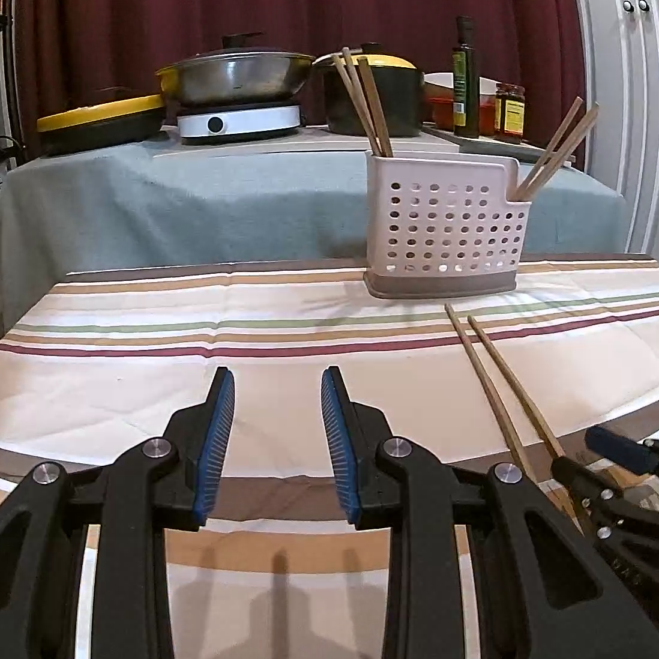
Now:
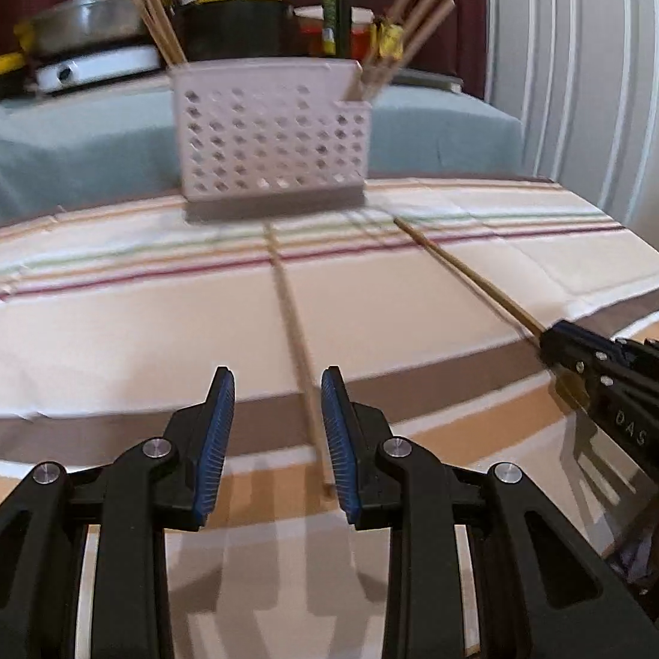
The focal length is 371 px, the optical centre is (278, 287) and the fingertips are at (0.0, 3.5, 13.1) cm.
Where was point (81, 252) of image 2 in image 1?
[278, 316]
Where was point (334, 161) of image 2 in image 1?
[499, 251]
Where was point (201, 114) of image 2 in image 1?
[401, 203]
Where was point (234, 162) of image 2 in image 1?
[423, 248]
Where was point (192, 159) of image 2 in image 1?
[389, 243]
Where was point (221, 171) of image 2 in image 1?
[411, 255]
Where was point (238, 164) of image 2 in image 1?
[426, 250]
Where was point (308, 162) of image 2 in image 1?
[480, 251]
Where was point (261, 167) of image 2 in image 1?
[444, 254]
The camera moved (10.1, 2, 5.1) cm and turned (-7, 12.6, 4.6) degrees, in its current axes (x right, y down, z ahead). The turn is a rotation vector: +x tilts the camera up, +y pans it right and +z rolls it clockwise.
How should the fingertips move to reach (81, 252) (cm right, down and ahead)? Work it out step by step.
Match in image 1: (278, 316)
Lens distortion: too large to triangulate
Depth: about 30.8 cm
Right of the camera: about -18.3 cm
Down from the camera: about -3.2 cm
From the fingertips = (right, down, depth) - fingertips = (-18.3, -3.2, 30.8) - (0.0, 3.5, 13.1) = (-18.3, -6.7, 17.7) cm
Would closing now pinch that exact spot? no
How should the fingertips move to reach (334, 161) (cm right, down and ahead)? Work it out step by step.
Match in image 1: (499, 251)
Lens distortion: too large to triangulate
Depth: about 34.1 cm
Right of the camera: about 5.4 cm
Down from the camera: about -12.1 cm
From the fingertips = (right, down, depth) - fingertips = (5.4, -12.1, 34.1) - (0.0, 3.5, 13.1) = (5.4, -15.6, 21.0) cm
Would closing now pinch that exact spot? no
